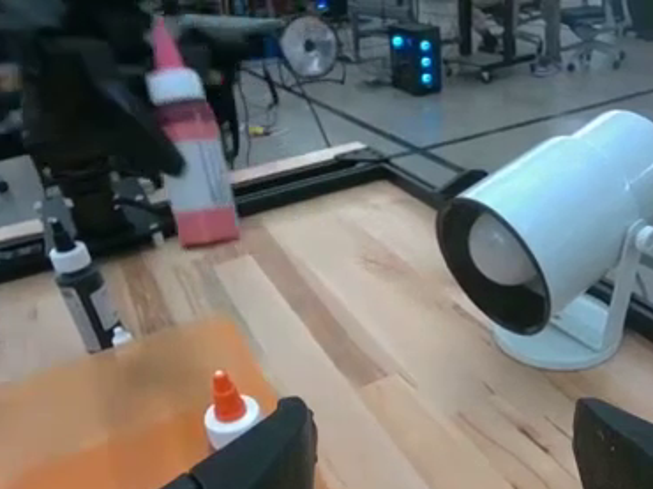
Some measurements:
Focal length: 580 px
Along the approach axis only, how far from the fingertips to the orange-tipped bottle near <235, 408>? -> 11.6 cm
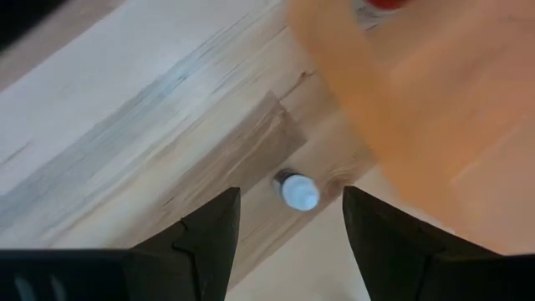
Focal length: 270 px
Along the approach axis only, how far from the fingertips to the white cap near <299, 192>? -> 2.6 cm
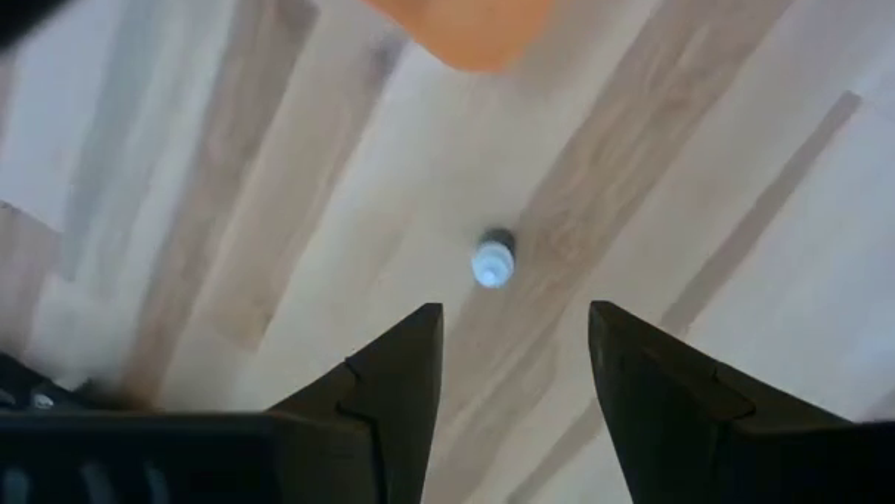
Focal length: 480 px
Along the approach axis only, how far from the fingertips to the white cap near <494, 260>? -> 9.4 cm
